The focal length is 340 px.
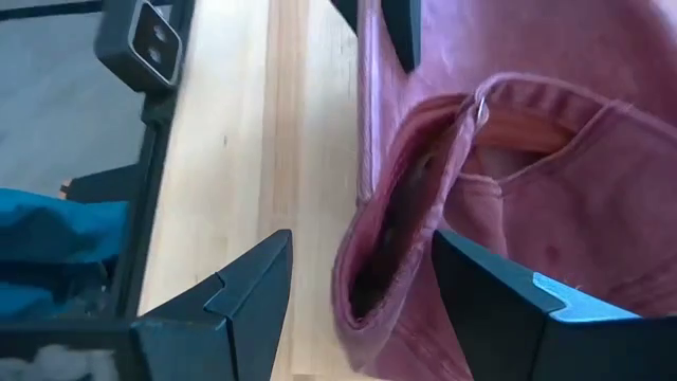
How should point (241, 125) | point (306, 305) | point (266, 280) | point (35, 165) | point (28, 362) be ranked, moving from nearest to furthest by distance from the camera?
1. point (28, 362)
2. point (266, 280)
3. point (306, 305)
4. point (241, 125)
5. point (35, 165)

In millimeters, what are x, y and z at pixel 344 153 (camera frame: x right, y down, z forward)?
(5, -25, 226)

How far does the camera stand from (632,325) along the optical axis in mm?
45

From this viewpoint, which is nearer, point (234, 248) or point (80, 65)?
point (234, 248)

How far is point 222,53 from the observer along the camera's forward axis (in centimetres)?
26.5

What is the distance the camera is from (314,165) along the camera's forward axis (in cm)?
22.6

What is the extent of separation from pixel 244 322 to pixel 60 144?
1.689m

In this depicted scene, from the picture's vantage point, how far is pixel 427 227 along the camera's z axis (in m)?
0.119

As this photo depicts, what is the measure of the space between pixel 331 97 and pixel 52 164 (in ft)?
5.069

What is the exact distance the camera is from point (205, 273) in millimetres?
212

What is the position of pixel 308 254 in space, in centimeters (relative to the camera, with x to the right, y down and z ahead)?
(-1.7, 3.8, 20.8)

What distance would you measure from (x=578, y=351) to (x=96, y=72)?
1.815m

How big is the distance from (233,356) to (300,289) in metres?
0.149

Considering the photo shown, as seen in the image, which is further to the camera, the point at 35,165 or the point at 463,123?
the point at 35,165

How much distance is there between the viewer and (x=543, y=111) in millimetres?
169

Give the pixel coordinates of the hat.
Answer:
[397,238]

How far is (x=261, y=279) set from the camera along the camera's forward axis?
7.1 cm

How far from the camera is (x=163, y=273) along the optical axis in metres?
0.215
